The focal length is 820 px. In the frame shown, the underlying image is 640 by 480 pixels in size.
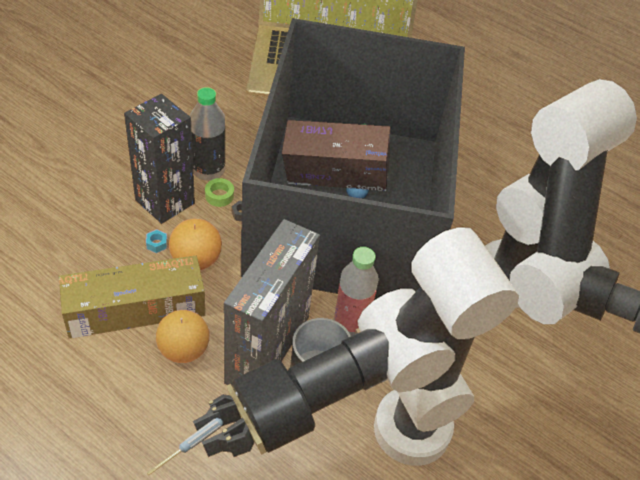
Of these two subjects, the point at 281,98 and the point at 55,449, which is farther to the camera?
the point at 281,98

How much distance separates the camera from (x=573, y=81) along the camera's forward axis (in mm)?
1721

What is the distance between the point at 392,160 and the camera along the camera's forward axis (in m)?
1.518

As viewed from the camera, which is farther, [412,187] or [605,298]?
[412,187]

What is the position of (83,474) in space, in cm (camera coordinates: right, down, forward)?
(-31.4, 31.1, 108.9)

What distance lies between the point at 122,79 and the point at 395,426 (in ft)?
2.904

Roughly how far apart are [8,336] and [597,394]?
2.898 ft

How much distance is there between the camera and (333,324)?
117.9 cm

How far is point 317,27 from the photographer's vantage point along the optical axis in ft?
4.614

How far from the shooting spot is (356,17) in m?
1.715

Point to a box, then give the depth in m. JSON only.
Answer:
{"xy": [270, 301], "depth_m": 1.044}

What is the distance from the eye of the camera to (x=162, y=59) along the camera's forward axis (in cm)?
165.1

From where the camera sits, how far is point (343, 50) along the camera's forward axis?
143.4cm

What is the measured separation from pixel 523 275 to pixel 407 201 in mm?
381

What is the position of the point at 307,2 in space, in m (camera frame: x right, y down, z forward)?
(-0.026, -0.492, 1.701)

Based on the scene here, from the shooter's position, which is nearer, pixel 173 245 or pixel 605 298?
pixel 605 298

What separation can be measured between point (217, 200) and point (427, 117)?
1.388ft

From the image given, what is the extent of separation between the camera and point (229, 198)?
1408 millimetres
